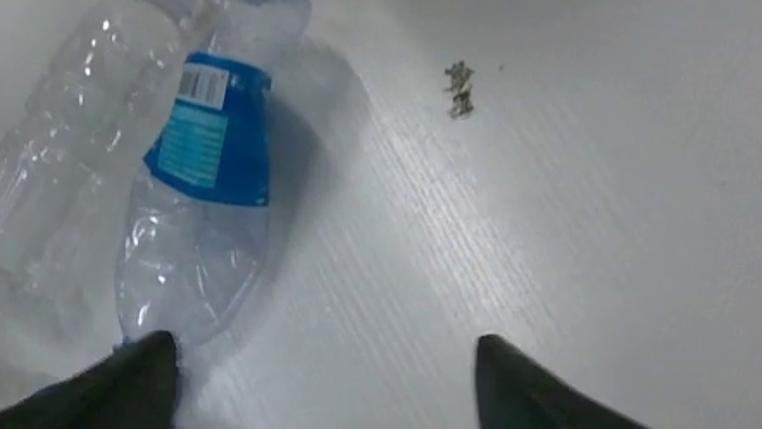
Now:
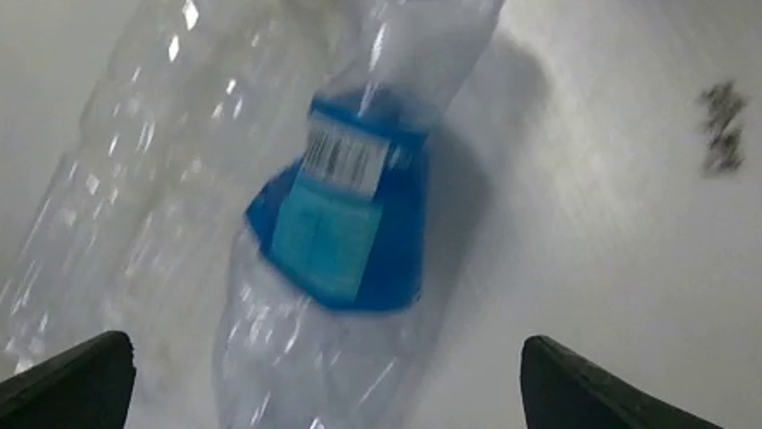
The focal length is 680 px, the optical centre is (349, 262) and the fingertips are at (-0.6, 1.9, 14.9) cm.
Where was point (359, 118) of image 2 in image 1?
[209, 55]
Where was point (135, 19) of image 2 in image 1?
[70, 36]
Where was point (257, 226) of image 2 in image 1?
[149, 161]
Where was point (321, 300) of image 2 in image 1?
[189, 193]
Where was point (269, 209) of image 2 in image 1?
[157, 146]
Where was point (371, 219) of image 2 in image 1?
[221, 124]
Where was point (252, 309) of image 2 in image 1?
[143, 217]
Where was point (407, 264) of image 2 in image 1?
[253, 171]
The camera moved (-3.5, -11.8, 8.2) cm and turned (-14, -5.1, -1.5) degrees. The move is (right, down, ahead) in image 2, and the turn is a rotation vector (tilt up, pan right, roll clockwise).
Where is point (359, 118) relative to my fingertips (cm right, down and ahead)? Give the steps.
Match in image 1: (209, 55)
Lens distortion: small
Without the rotation = (209, 55) rotated by (14, 5.1, 1.5) degrees = (267, -144)
Disparity in y = -144 − 118 = -262 px
Pixels from centre = -144 − 262 = -406 px
Depth = (focal length × move down − pixels from centre × move ahead) ÷ disparity = (680 × (-11.8) − (-406) × 8.2) ÷ (-262) = (-8024 − (-3329.2)) ÷ (-262) = -4694.8 ÷ (-262) = 17.9 cm
Right of the camera = (x − centre x) × depth ÷ focal length = (359 − 349) × 17.9 ÷ 680 = 0.3 cm
Down from the camera = (y − centre y) × depth ÷ focal length = (118 − 262) × 17.9 ÷ 680 = -3.8 cm
Offset = (right, down, depth) − fingertips = (0.3, -3.8, 17.9) − (-0.6, 1.9, 14.9) = (0.9, -5.7, 3.0) cm
Between the fingers? no
